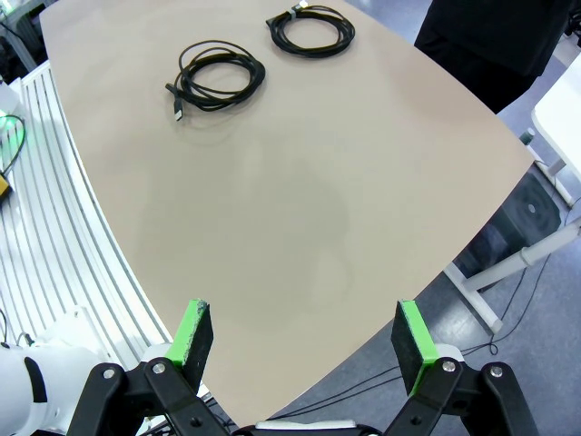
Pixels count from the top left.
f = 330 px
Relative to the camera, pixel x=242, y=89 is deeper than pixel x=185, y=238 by 6.5 cm.
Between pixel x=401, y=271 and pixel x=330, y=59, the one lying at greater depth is pixel x=330, y=59.
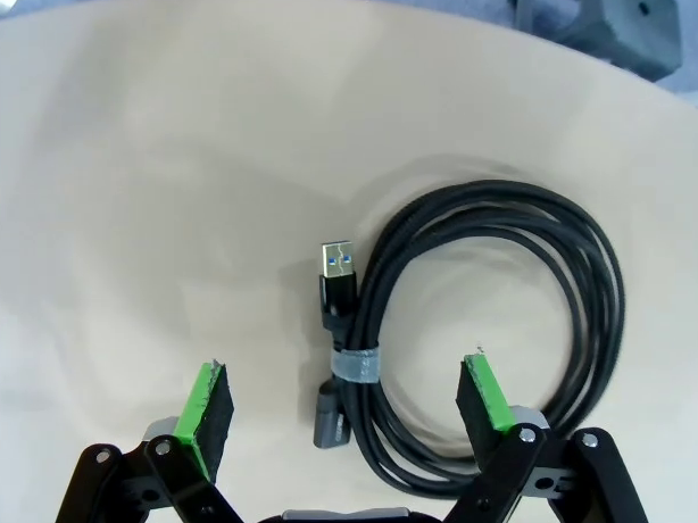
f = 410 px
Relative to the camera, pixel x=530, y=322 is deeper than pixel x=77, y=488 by 11.2 cm.
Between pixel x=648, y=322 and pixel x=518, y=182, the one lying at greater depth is pixel x=648, y=322.
